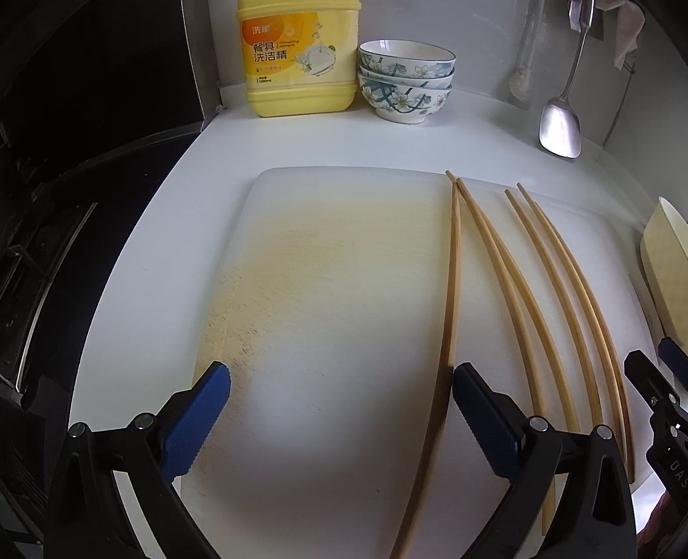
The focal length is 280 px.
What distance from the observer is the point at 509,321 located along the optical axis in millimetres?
127

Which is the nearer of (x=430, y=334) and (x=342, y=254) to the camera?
(x=430, y=334)

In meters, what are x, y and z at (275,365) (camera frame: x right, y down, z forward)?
(-0.030, 0.038, 0.116)

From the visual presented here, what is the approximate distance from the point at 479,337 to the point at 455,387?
1.32 inches

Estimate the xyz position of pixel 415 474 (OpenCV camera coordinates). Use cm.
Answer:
(3.0, 8.0, 8.9)

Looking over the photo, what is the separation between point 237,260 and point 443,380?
126mm

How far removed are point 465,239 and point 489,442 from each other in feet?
0.407

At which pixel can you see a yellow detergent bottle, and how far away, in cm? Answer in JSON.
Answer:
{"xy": [295, 56], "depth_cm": 22.7}

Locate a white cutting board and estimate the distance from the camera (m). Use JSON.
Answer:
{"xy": [332, 302], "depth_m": 0.135}

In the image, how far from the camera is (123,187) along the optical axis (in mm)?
228

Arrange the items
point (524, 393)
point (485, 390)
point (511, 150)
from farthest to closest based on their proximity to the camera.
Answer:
1. point (511, 150)
2. point (524, 393)
3. point (485, 390)

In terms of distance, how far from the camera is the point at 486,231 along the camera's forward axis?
163 millimetres

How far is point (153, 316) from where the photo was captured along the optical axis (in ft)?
0.460

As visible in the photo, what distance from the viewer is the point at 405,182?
0.193 meters

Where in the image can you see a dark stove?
(36, 257)

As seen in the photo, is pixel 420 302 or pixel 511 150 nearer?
pixel 420 302

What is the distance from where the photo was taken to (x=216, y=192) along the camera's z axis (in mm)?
206

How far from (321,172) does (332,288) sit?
106 millimetres

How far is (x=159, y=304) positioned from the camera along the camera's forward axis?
145 millimetres

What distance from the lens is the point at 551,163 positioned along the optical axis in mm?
285
